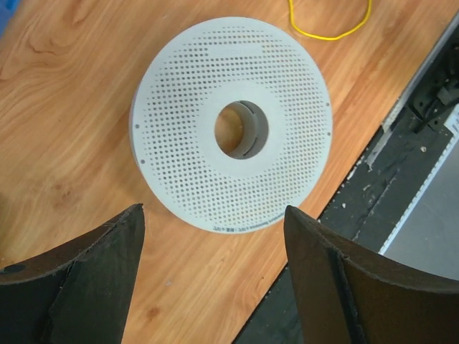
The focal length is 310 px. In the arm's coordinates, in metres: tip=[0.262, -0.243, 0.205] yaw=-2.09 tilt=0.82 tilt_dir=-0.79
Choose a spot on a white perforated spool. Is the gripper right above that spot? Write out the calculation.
White perforated spool: pixel (232, 60)
Spot straight below the gripper: (172, 178)
Error right in the picture ≈ 0.054 m
Error up in the picture ≈ 0.106 m
Picture right, in the arm's axes = (cos(yaw), sin(yaw)) = (cos(-2.09), sin(-2.09)) = (-0.496, -0.868)
Picture up, in the arm's axes = (-sin(yaw), cos(yaw)) = (0.868, -0.496)
Move = error right × picture right + error up × picture up = 0.054 × (-0.496, -0.868) + 0.106 × (0.868, -0.496) = (0.065, -0.099) m
New position = tip + move = (0.262, -0.243) + (0.065, -0.099) = (0.327, -0.342) m
Distance to move = √(0.065² + (-0.099)²) = 0.118 m
Lined up (within 0.02 m)? 0.118 ≥ 0.02, so no
